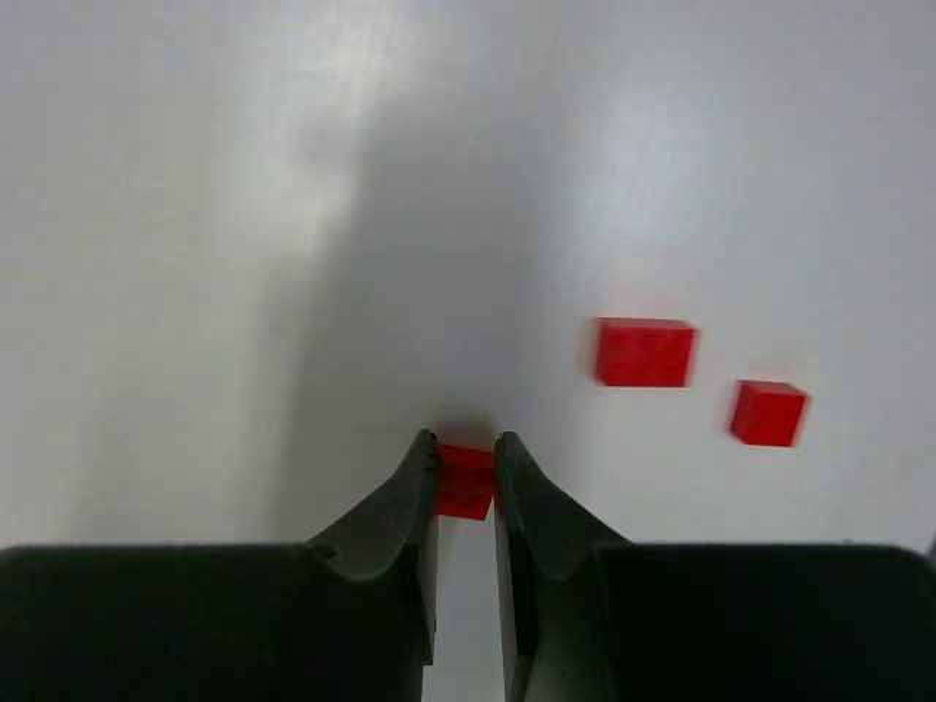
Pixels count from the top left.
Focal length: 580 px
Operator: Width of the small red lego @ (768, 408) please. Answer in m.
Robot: 0.017 m
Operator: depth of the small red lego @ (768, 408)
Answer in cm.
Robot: 15.6 cm
